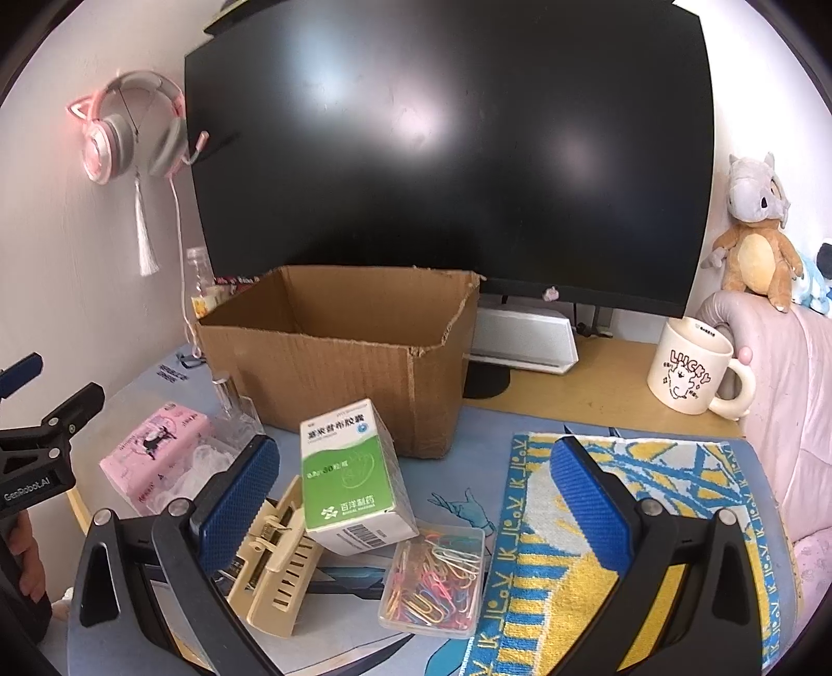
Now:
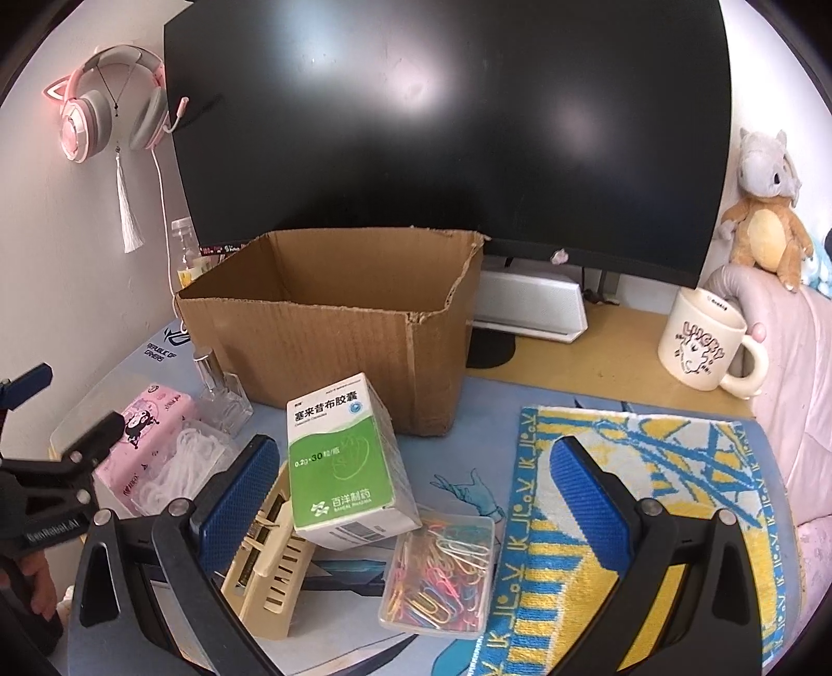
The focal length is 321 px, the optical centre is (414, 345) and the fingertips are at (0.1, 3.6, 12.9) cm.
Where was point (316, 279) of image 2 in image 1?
[326, 313]
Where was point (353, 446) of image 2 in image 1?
[360, 461]
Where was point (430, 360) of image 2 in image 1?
[428, 389]
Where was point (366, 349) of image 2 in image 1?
[372, 378]
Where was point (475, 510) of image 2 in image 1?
[468, 524]
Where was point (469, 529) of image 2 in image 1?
[462, 539]
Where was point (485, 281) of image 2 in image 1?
[482, 318]
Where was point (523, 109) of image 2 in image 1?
[518, 156]
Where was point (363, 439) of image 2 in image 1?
[368, 455]
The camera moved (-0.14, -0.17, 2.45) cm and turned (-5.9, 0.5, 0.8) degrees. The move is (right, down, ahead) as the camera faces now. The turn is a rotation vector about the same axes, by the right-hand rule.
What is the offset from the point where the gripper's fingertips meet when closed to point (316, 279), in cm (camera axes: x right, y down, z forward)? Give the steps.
In image 1: (326, 313)
Lens distortion: small
Corrected for the turn = (326, 313) rotated by (5.9, -0.5, -0.8) degrees = (321, 280)
Shift in x = 321 − 316 = 5 px, too small to triangulate
Depth ≈ 33.9 cm
Right of the camera ≈ -10.8 cm
Down from the camera ≈ -7.4 cm
Offset = (right, down, depth) − fingertips = (-10.8, -7.4, 33.9) − (0.1, 3.6, 12.9) = (-10.9, -11.0, 21.0) cm
Between the fingers? no
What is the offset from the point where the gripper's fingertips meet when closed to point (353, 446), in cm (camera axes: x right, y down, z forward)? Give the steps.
In image 1: (360, 461)
Lens distortion: small
Corrected for the turn = (360, 461) rotated by (5.9, -0.5, -0.8) degrees = (360, 426)
Shift in y = 426 − 446 = -20 px
Pixels from centre = 426 − 345 = 81 px
Depth = (focal length × move down − pixels from centre × move ahead) ÷ shift = (321 × (-0.17) − 81 × 2.45) ÷ (-20) = (-54.57 − 198.45) ÷ (-20) = -253.02 ÷ (-20) = 12.7 cm
Right of the camera ≈ -2.6 cm
Down from the camera ≈ 4.2 cm
Offset = (right, down, depth) − fingertips = (-2.6, 4.2, 12.7) − (0.1, 3.6, 12.9) = (-2.7, 0.6, -0.2) cm
Between the fingers? maybe
